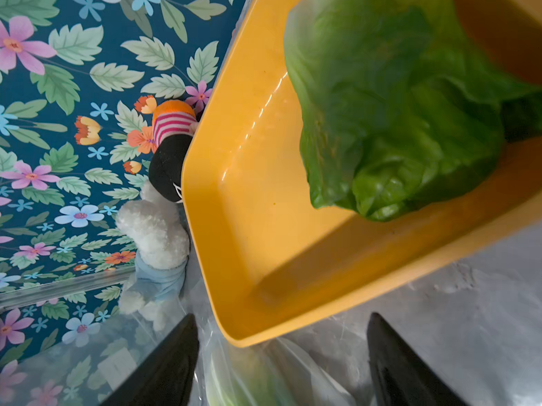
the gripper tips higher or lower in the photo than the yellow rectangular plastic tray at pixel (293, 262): lower
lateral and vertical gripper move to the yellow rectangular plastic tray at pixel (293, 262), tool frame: 2.0 cm to the right / 10.8 cm down
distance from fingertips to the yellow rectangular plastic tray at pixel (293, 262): 19.1 cm
